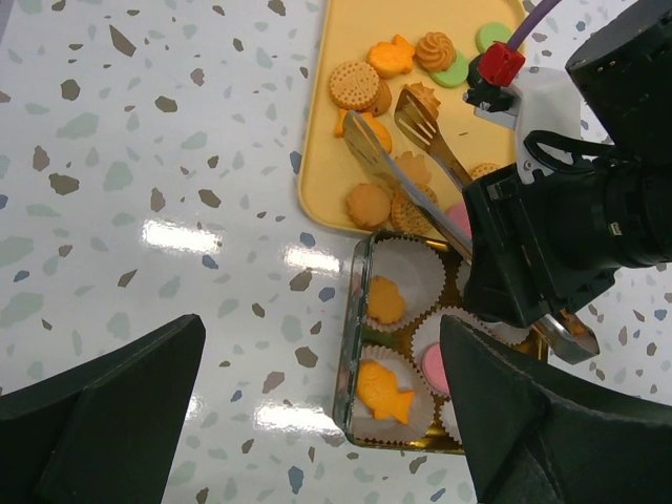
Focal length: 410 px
Quick one, camera's view: which side of the fish cookie is farther from the gripper, left or right?
Answer:
Right
In image coordinates where y increases downward, which object has the bigger y value: the fish cookie or the cookies?
Answer:
The fish cookie
To get closer to the fish cookie, which way should the gripper slide sideways in the camera's view, left or right?
Answer:
Right
